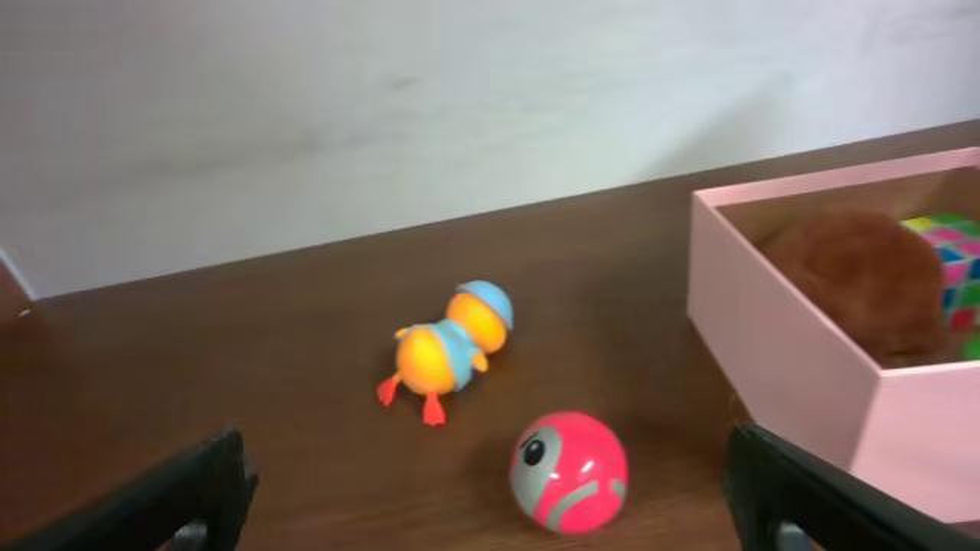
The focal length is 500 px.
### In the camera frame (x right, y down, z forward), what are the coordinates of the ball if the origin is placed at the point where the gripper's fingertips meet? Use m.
(0.037, 0.048, 0.131)

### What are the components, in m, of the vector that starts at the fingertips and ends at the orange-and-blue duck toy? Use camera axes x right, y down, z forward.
(-0.031, 0.013, 0.240)

